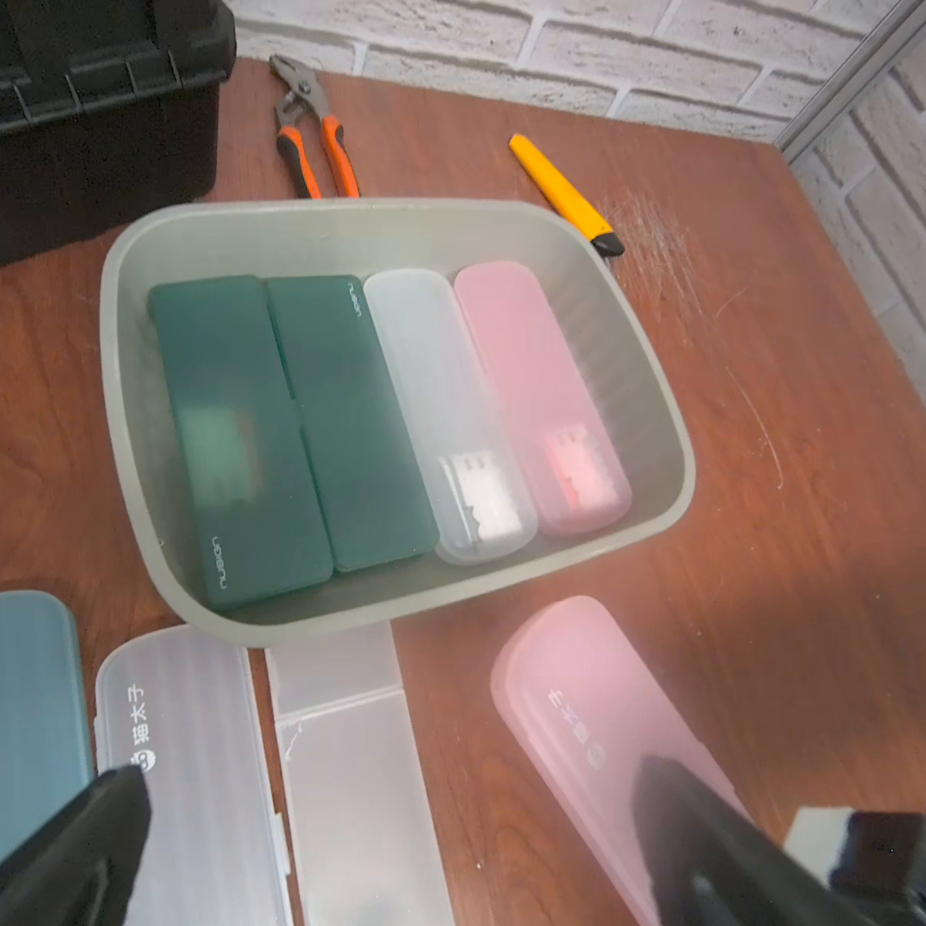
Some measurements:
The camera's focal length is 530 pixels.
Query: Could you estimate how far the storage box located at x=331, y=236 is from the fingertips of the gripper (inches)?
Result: 14
